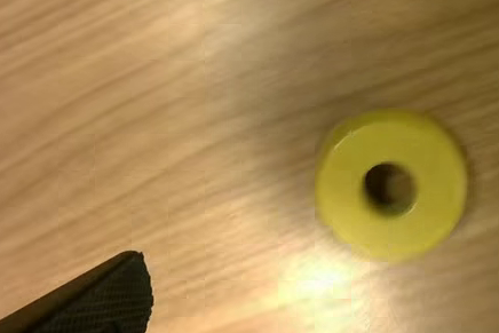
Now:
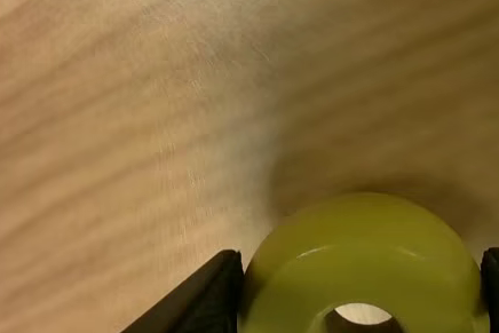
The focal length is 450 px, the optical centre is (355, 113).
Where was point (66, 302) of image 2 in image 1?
[219, 210]
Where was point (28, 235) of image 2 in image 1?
[203, 155]
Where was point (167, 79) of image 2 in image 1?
[325, 51]
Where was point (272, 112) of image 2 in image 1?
[392, 79]
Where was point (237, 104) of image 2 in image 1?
[369, 72]
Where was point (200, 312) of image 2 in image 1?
on the gripper
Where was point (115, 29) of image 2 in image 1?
[296, 16]
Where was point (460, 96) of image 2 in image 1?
out of view
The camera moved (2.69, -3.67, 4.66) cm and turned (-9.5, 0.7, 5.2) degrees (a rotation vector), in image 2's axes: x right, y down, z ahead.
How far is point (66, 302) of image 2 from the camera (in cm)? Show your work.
Match in image 1: (219, 210)
Lens distortion: small
With the camera's turn undone = (219, 210) rotated by (9.5, -0.7, -5.2) degrees = (222, 146)
Parallax in x = 222 − 66 = 156 px
Pixels from centre = 222 − 355 = -133 px
Depth = (focal length × move right − pixels from centre × move ahead) ÷ parallax = (450 × 2.69 − (-133) × 4.66) ÷ 156 = (1210.5 − (-619.78)) ÷ 156 = 1830.28 ÷ 156 = 11.7 cm
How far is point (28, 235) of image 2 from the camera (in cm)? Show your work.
Match in image 1: (203, 155)
Lens distortion: too large to triangulate
Estimated depth ≈ 11.0 cm
